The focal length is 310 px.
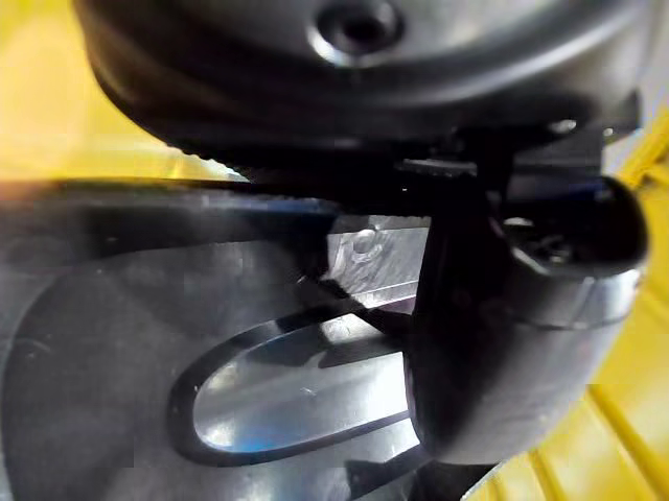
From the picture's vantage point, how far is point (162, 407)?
119 millimetres

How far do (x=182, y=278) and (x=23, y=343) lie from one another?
0.115 ft

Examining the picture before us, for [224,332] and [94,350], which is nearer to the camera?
[94,350]

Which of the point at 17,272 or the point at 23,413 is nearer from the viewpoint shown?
the point at 17,272

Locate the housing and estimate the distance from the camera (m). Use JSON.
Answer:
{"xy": [157, 346], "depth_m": 0.104}

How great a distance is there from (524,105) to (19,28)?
194 millimetres

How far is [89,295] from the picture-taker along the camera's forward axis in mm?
72

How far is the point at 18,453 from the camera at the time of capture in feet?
0.263

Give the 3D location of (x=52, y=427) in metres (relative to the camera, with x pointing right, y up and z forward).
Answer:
(-0.086, -0.046, 0.088)

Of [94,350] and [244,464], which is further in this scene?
[244,464]

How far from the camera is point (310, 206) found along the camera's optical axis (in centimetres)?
7.6

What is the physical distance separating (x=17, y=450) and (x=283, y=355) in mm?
77

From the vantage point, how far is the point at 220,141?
0.057m

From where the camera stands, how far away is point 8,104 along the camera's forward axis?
4.83 inches

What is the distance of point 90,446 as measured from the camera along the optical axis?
0.329 ft

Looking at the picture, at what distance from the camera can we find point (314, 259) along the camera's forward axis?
10.2cm

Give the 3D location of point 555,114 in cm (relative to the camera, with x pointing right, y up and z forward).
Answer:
(3.0, 2.3, 4.6)

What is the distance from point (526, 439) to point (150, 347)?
0.358 ft
